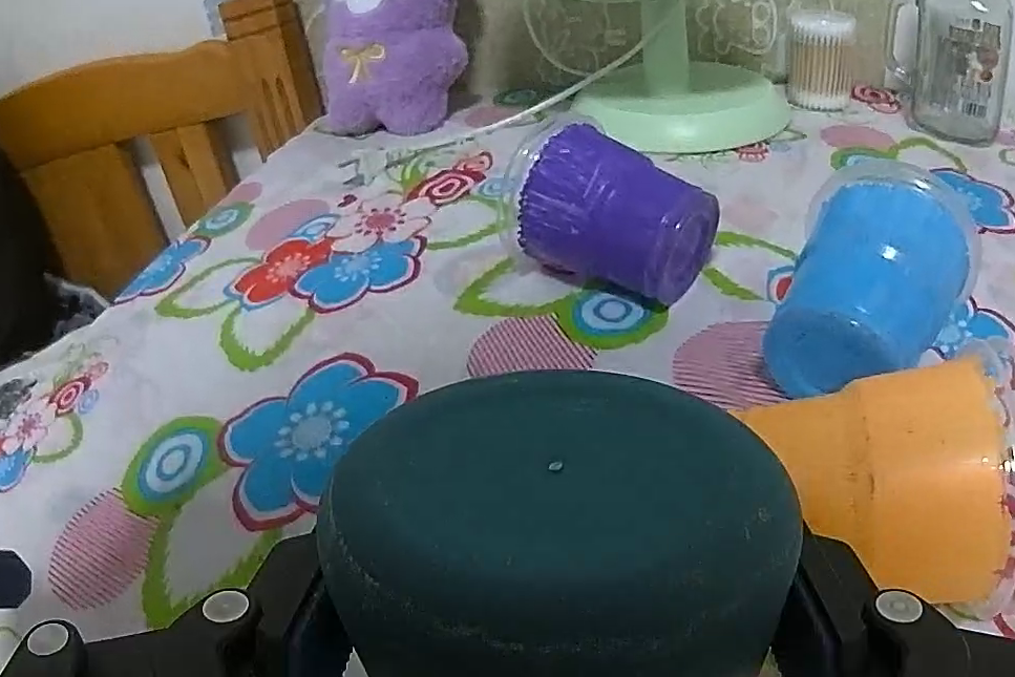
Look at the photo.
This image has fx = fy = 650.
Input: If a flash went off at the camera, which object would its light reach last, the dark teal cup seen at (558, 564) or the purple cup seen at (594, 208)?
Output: the purple cup
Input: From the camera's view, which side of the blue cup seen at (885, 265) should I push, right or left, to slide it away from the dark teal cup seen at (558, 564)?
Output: left
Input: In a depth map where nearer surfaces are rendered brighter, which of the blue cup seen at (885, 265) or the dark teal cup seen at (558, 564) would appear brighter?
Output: the dark teal cup
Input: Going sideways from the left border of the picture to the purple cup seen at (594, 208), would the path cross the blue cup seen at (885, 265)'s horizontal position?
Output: no
